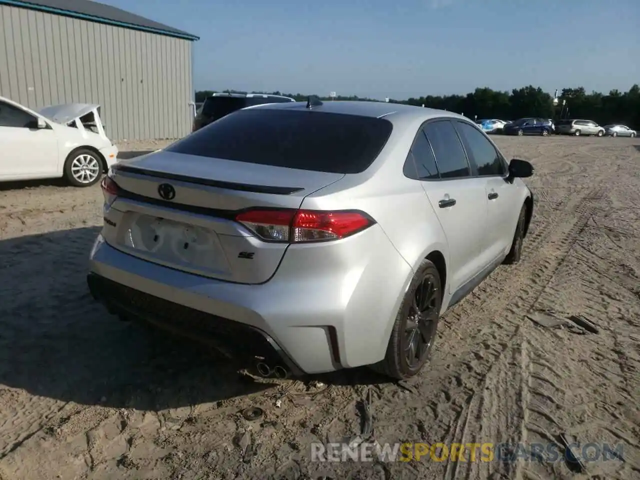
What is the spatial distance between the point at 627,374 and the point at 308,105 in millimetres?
2822

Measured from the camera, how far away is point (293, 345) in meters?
2.61

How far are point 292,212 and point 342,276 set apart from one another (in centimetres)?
40

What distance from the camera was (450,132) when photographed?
160 inches

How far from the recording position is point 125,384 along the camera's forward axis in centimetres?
317

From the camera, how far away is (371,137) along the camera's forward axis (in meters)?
3.30

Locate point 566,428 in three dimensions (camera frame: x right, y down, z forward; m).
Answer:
(1.32, 1.01, 2.90)

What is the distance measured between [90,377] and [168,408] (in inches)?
23.7

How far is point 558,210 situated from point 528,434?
23.1 ft

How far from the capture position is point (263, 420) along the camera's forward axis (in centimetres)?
291

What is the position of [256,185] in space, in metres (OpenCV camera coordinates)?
(-0.31, -0.27, 2.64)

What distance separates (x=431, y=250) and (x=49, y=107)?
9.39m

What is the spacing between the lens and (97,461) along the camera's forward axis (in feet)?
8.36

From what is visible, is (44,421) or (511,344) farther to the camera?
(511,344)

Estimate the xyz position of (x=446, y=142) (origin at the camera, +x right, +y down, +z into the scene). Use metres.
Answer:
(0.92, -0.71, 3.92)

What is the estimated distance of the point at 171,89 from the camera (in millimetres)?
19906

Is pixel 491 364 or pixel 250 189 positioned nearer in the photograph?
pixel 250 189

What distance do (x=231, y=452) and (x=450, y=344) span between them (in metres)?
1.87

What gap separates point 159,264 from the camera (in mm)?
2848

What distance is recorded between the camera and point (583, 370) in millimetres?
3551

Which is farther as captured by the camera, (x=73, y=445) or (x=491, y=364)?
(x=491, y=364)
